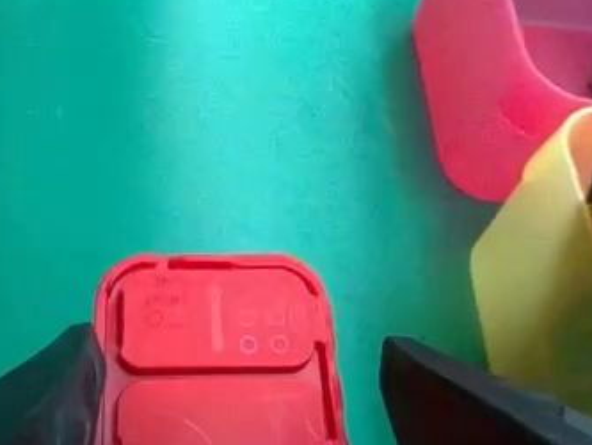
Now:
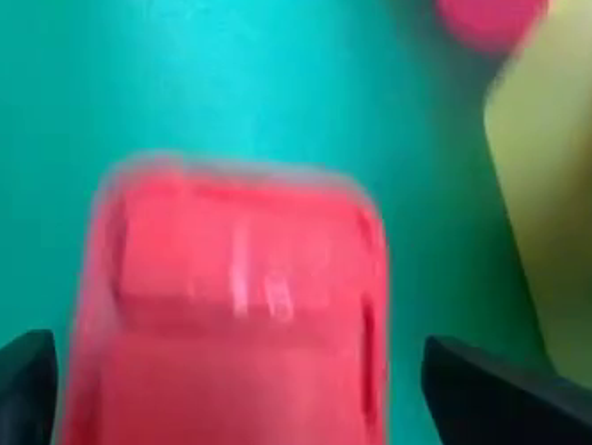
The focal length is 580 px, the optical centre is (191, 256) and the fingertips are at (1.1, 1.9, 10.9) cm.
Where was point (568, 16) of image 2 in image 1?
[534, 193]
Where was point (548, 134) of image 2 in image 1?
[520, 284]
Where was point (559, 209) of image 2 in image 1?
[526, 346]
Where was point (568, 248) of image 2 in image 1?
[531, 375]
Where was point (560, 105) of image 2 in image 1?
[529, 263]
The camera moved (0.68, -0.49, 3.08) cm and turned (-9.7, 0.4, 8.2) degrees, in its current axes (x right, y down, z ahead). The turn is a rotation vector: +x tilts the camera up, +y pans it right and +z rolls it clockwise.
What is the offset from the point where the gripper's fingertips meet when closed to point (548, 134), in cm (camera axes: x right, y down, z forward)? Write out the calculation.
Same point in image 1: (520, 284)
Lens distortion: small
Corrected for the turn = (520, 284) rotated by (9.7, -0.4, -8.2) degrees = (513, 138)
Parallax in x = 513 − 548 = -35 px
Pixels from centre = 513 − 191 = 322 px
Depth = (focal length × move right − pixels from centre × move ahead) ÷ parallax = (580 × 0.68 − 322 × 3.08) ÷ (-35) = (394.4 − 991.76) ÷ (-35) = -597.36 ÷ (-35) = 17.1 cm
Right of the camera ≈ 10.7 cm
Down from the camera ≈ -3.6 cm
Offset = (right, down, depth) − fingertips = (10.7, -3.6, 17.1) − (1.1, 1.9, 10.9) = (9.6, -5.5, 6.2) cm
Between the fingers? no
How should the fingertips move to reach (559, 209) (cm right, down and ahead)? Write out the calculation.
Same point in image 1: (526, 346)
Lens distortion: small
Corrected for the turn = (526, 346) rotated by (9.7, -0.4, -8.2) degrees = (521, 199)
Parallax in x = 521 − 559 = -38 px
Pixels from centre = 521 − 191 = 330 px
Depth = (focal length × move right − pixels from centre × move ahead) ÷ parallax = (580 × 0.68 − 330 × 3.08) ÷ (-38) = (394.4 − 1016.4) ÷ (-38) = -622 ÷ (-38) = 16.4 cm
Right of the camera = (x − centre x) × depth ÷ focal length = (559 − 191) × 16.4 ÷ 580 = 10.4 cm
Down from the camera = (y − centre y) × depth ÷ focal length = (209 − 256) × 16.4 ÷ 580 = -1.3 cm
Offset = (right, down, depth) − fingertips = (10.4, -1.3, 16.4) − (1.1, 1.9, 10.9) = (9.3, -3.2, 5.5) cm
Between the fingers? no
